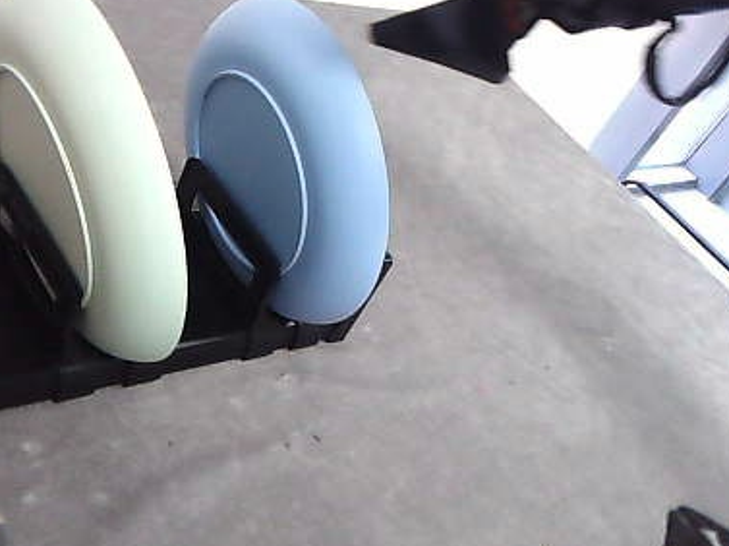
Operator: longest dimension the blue plate
A: 10.0cm
B: 18.0cm
Robot: B
